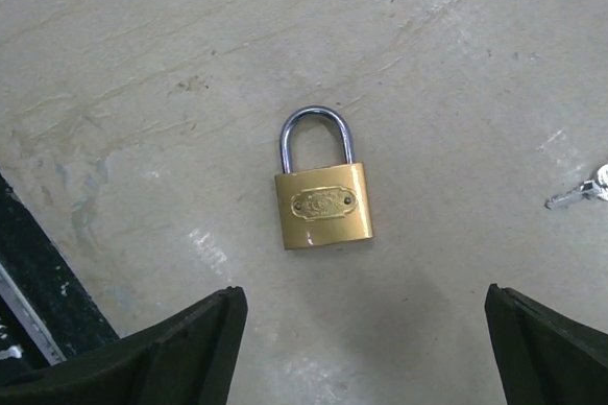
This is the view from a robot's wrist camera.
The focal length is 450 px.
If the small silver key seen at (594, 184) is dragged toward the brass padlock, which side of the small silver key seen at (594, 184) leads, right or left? left
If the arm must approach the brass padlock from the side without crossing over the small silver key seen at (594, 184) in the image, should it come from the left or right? left
